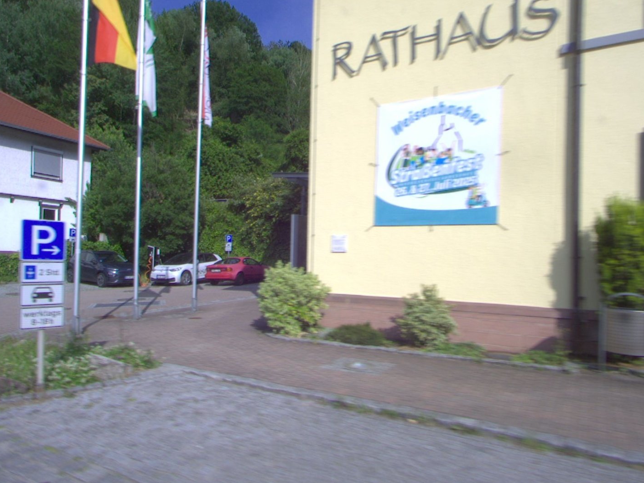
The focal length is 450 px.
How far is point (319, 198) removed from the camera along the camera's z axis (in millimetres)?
8371

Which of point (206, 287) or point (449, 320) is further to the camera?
point (206, 287)

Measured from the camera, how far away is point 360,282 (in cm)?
785

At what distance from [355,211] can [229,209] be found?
20.3 m

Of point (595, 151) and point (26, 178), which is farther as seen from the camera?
point (26, 178)

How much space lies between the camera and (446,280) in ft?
23.3

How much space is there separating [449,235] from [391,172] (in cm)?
142

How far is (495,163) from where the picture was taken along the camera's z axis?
22.3ft

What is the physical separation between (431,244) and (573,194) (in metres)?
2.09

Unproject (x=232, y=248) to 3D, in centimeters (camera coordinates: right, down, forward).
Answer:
(-510, 39, 2533)

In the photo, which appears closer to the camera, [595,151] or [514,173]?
[595,151]

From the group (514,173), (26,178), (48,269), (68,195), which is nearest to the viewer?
(48,269)

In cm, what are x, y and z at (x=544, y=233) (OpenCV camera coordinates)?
(318, -11, 643)

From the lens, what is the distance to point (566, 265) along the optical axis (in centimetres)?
626

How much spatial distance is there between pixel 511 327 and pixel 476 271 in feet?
3.05

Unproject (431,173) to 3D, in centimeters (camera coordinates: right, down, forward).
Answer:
(177, -104, 726)

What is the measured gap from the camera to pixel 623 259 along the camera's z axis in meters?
5.40

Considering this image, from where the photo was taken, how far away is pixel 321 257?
8262 millimetres

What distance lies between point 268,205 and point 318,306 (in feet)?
55.1

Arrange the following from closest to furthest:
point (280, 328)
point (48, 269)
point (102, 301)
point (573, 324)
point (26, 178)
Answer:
point (48, 269), point (573, 324), point (280, 328), point (102, 301), point (26, 178)

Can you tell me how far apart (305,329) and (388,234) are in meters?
2.23

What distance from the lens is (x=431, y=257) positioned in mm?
7239

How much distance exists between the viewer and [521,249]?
21.6ft
